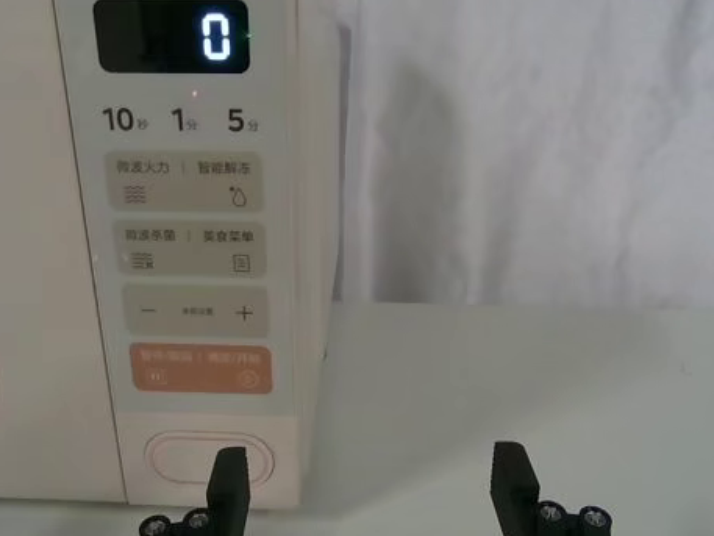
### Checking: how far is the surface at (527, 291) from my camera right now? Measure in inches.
24.0

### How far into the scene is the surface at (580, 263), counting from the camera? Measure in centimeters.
59.9

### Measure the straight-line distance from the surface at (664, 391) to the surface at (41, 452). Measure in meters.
0.372

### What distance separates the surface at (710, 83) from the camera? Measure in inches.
20.9

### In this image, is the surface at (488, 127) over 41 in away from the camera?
Nope

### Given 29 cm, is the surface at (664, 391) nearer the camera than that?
Nope

